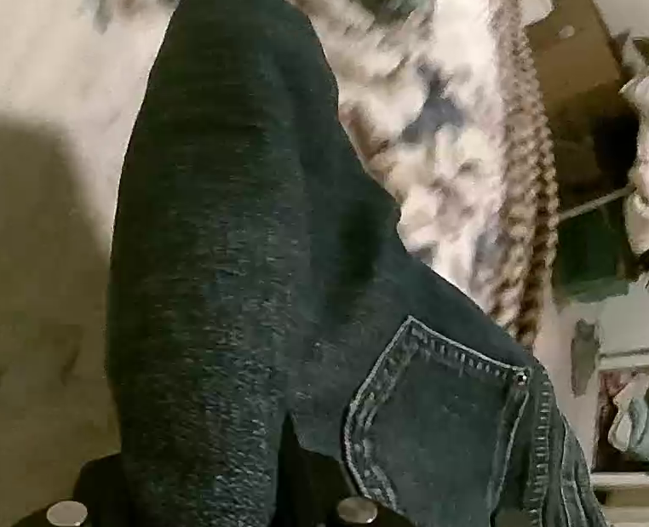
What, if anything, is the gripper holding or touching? The gripper appears to be in contact with the dark denim jeans.
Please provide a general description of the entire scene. A pair of dark denim jeans with a visible stitched pocket extends across the foreground, above a pale surface. Beside it lies a patterned fabric in cream and dark tones, with a brown, textured band along its edge. Various household items, including a brown box-like object, appear in the background on the right, and the view appears to be rotated sideways.
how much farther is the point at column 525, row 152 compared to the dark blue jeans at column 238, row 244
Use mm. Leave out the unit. 575
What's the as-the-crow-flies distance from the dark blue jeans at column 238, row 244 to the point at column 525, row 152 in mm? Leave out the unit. 670
